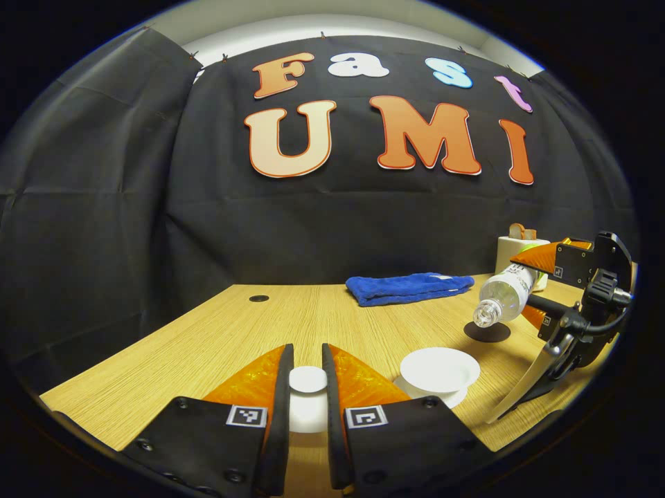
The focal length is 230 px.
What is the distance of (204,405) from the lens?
58 mm

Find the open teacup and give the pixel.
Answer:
(440, 370)

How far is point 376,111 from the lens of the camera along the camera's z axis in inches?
24.79

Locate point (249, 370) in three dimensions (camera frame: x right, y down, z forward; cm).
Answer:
(-4.5, 8.0, 10.3)

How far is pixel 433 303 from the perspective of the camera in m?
0.547

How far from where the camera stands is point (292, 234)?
720mm

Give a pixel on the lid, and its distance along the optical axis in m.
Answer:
(307, 379), 0.103 m

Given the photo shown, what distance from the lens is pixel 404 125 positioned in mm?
624

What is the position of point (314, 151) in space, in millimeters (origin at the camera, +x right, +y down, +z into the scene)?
(-50, -371, 672)

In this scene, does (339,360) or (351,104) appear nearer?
(339,360)

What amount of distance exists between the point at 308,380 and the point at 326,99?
0.885 m

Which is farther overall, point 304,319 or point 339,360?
point 304,319

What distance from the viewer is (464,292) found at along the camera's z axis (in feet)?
1.952

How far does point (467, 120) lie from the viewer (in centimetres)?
57.4

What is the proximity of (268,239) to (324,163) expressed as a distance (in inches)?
13.64

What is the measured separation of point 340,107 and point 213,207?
24.35 inches

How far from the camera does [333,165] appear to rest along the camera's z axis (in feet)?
2.230

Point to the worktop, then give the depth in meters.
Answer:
(249, 332), 0.387 meters

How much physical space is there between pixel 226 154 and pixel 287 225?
389mm

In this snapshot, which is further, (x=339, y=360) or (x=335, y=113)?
(x=335, y=113)
